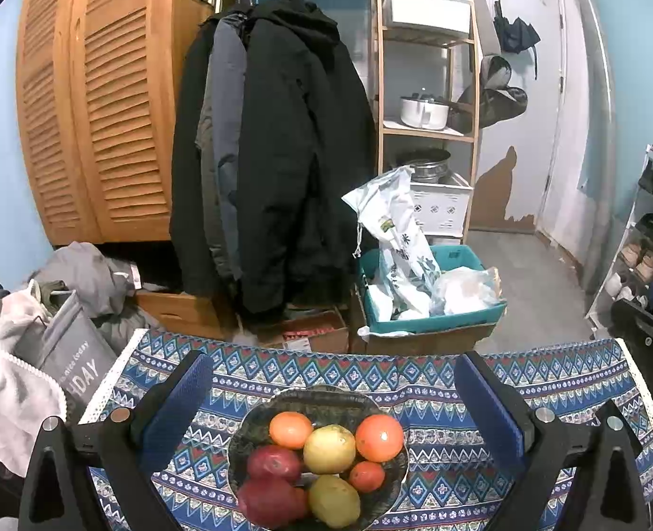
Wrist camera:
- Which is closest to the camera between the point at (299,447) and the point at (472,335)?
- It's the point at (299,447).
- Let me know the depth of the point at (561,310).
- The depth is 1066 mm.
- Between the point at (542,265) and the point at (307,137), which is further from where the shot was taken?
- The point at (542,265) is further.
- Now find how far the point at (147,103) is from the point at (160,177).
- 203 mm or so.
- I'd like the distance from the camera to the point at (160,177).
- Maybe 651 mm.
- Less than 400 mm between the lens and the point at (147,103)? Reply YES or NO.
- NO.
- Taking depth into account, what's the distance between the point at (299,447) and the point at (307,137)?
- Roughly 565 mm.
